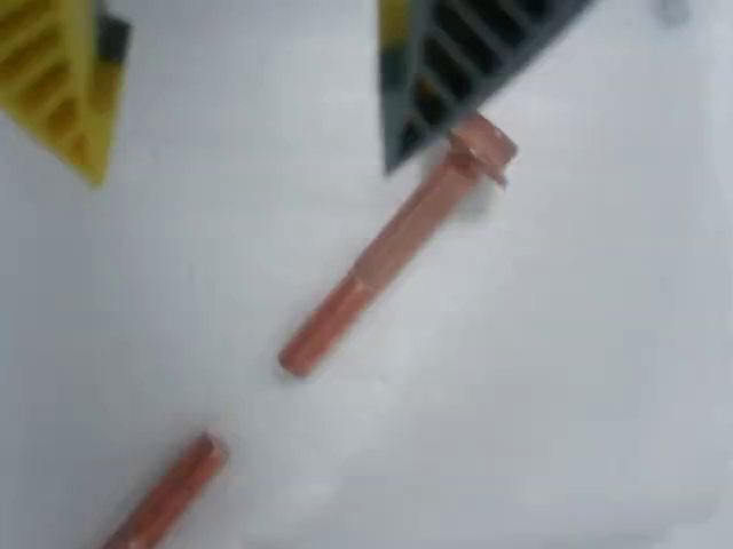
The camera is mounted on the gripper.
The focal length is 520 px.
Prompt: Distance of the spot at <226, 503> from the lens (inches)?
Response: approx. 10.0in

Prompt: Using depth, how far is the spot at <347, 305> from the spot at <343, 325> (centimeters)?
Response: approx. 1.0cm

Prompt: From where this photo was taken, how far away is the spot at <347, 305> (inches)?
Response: approx. 10.1in

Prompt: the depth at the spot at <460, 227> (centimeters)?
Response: approx. 26.5cm

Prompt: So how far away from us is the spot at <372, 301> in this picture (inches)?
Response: approx. 10.2in

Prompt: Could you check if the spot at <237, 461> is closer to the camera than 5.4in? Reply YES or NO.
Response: NO

